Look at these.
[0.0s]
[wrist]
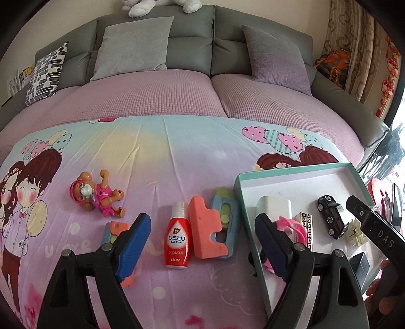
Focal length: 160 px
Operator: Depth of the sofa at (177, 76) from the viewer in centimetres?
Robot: 55.0 cm
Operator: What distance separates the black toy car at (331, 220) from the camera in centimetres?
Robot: 15.6 cm
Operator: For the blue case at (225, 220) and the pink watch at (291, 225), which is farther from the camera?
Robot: The blue case
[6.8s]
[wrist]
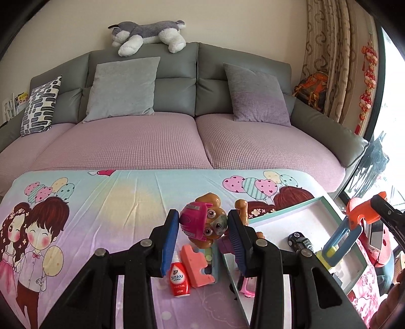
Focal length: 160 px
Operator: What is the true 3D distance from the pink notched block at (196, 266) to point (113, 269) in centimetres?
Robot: 15.5 cm
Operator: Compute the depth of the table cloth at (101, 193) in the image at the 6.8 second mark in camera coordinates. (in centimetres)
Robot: 29.3 cm
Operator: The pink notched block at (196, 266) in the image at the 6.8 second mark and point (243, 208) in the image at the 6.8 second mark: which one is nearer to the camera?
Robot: Point (243, 208) in the image at the 6.8 second mark
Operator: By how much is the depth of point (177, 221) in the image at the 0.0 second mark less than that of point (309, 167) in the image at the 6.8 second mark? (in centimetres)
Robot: 37.5 cm
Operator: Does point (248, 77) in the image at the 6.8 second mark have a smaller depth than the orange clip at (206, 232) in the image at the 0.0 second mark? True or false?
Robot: False
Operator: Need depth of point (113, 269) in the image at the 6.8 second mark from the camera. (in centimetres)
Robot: 6.1 cm
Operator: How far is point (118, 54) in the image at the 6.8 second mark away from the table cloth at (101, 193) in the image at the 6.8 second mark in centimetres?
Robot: 91.0 cm
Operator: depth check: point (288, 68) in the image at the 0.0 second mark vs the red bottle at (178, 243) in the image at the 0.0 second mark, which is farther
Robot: Point (288, 68) in the image at the 0.0 second mark
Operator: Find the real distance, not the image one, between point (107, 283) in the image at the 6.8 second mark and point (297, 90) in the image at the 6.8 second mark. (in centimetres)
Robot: 156.3 cm
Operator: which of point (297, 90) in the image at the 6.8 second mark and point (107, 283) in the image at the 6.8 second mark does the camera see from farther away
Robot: Point (297, 90) in the image at the 6.8 second mark
